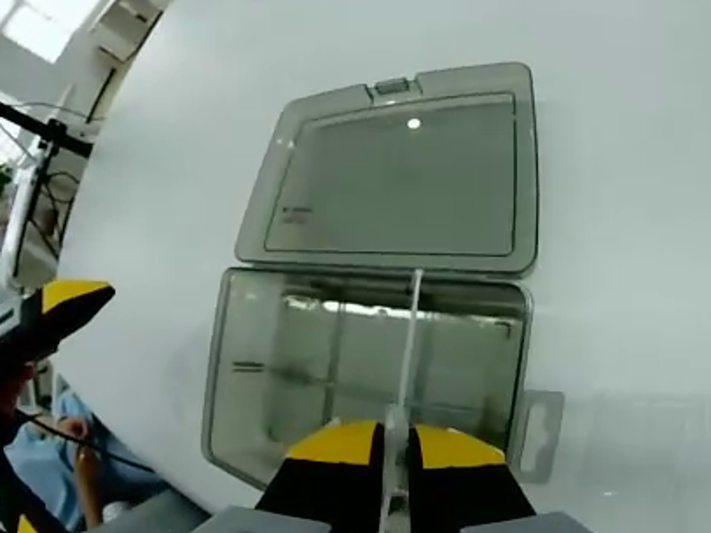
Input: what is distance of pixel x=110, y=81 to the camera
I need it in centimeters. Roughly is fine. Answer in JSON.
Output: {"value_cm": 360}
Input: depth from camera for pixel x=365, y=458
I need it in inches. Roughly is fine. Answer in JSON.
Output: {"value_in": 3}
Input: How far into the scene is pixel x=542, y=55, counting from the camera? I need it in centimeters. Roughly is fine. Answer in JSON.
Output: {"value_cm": 19}
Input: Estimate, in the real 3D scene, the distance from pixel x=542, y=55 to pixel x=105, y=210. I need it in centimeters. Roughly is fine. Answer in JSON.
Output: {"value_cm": 57}
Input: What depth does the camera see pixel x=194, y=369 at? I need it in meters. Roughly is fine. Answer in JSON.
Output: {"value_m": 0.27}
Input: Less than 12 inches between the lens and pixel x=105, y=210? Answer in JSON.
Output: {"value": false}
